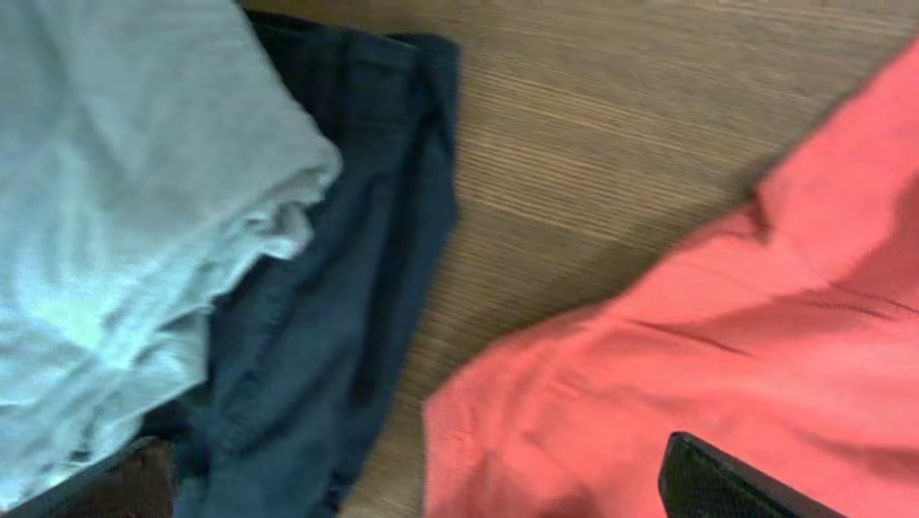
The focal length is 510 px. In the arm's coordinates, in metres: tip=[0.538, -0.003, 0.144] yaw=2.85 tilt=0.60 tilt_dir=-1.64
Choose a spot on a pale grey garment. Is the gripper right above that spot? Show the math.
Pale grey garment: pixel (128, 163)
Where the gripper would land: (464, 397)
Error right in the image: about -0.112 m
Error up in the image: about 0.085 m
Image right, in the arm's axes = (cos(yaw), sin(yaw)) = (cos(2.85), sin(2.85)) = (-0.958, 0.287)
Image up, in the arm's axes = (-sin(yaw), cos(yaw)) = (-0.287, -0.958)
Move = error right * image right + error up * image up = -0.112 * (-0.958, 0.287) + 0.085 * (-0.287, -0.958) = (0.083, -0.114) m
Goal = tip + move = (0.538, -0.003) + (0.083, -0.114) = (0.621, -0.117) m
Distance to move = sqrt(0.083^2 + (-0.114)^2) = 0.141 m
Lined up (within 0.02 m)? 0.141 >= 0.02, so no
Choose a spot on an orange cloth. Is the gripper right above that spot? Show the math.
Orange cloth: pixel (750, 351)
Where the gripper would land: (464, 397)
Error right in the image: about 0.122 m
Error up in the image: about 0.021 m
Image right, in the arm's axes = (cos(yaw), sin(yaw)) = (cos(2.85), sin(2.85)) = (-0.958, 0.287)
Image up, in the arm's axes = (-sin(yaw), cos(yaw)) = (-0.287, -0.958)
Move = error right * image right + error up * image up = 0.122 * (-0.958, 0.287) + 0.021 * (-0.287, -0.958) = (-0.123, 0.015) m
Goal = tip + move = (0.538, -0.003) + (-0.123, 0.015) = (0.415, 0.012) m
Distance to move = sqrt((-0.123)^2 + 0.015^2) = 0.124 m
Lined up (within 0.02 m)? 0.124 >= 0.02, so no
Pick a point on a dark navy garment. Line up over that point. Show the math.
Dark navy garment: pixel (274, 429)
Where the gripper would land: (464, 397)
Error right in the image: about -0.076 m
Error up in the image: about -0.011 m
Image right, in the arm's axes = (cos(yaw), sin(yaw)) = (cos(2.85), sin(2.85)) = (-0.958, 0.287)
Image up, in the arm's axes = (-sin(yaw), cos(yaw)) = (-0.287, -0.958)
Move = error right * image right + error up * image up = -0.076 * (-0.958, 0.287) + (-0.011) * (-0.287, -0.958) = (0.076, -0.011) m
Goal = tip + move = (0.538, -0.003) + (0.076, -0.011) = (0.614, -0.014) m
Distance to move = sqrt(0.076^2 + (-0.011)^2) = 0.077 m
Lined up before moving (within 0.02 m)? 0.077 >= 0.02, so no
